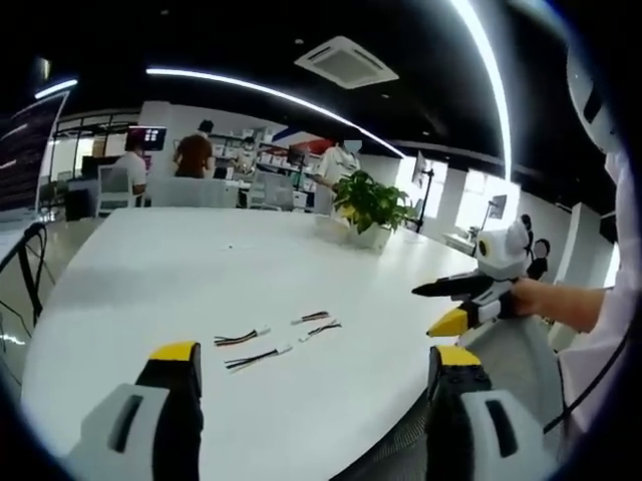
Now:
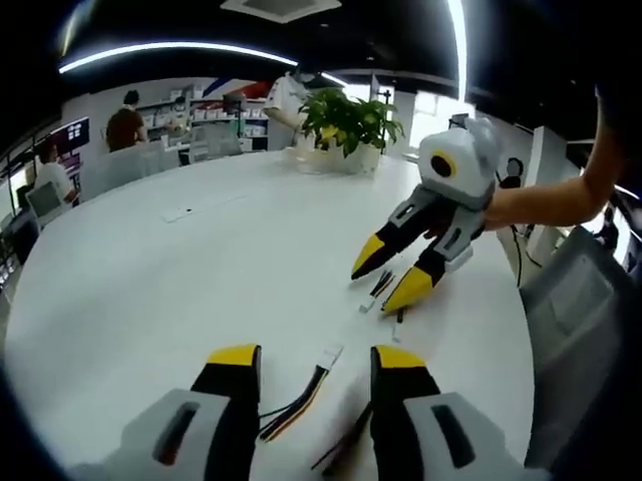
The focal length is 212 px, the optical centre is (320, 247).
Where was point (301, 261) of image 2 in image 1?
[280, 292]
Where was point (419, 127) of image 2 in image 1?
[466, 207]
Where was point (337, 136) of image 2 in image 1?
[354, 216]
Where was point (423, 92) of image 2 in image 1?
[474, 171]
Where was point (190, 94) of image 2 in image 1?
[260, 136]
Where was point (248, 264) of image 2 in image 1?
[251, 285]
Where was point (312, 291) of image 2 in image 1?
[275, 306]
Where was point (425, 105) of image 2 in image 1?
[475, 184]
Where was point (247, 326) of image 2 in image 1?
[235, 308]
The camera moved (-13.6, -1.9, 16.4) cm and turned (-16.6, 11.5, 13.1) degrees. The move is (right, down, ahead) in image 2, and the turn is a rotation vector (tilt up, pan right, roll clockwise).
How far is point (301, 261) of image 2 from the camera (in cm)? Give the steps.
Same point in image 1: (280, 292)
Lens distortion: small
Corrected for the turn = (280, 292) rotated by (16.6, -11.5, -13.1) degrees = (240, 244)
Shift in x = 240 - 301 = -61 px
Pixels from centre = 240 - 320 = -80 px
Depth = (focal length * move right - pixels from centre * move ahead) / shift = (212 * (-13.6) - (-80) * 16.4) / (-61) = (-2883.2 - (-1312)) / (-61) = -1571.2 / (-61) = 25.8 cm
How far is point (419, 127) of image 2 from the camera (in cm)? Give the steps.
Same point in image 1: (466, 207)
Lens distortion: too large to triangulate
Depth by eye ~ 440.2 cm
